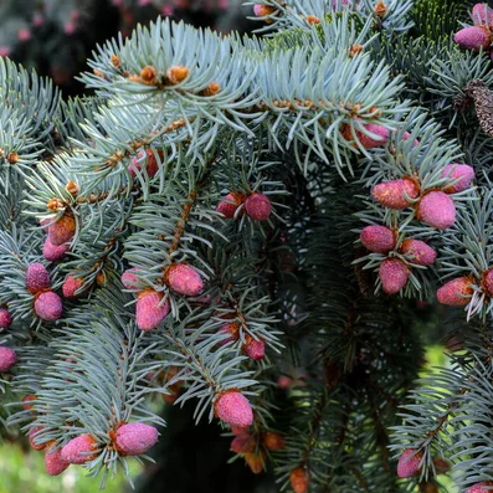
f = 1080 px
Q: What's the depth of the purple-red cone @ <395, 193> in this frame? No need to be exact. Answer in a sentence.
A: The distance between the camera and the purple-red cone @ <395, 193> comes out to 0.54m.
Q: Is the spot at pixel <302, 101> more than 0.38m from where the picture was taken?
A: yes
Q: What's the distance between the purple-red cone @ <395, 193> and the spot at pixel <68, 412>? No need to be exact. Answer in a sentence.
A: The distance separating the purple-red cone @ <395, 193> and the spot at pixel <68, 412> is roughly 0.20m.
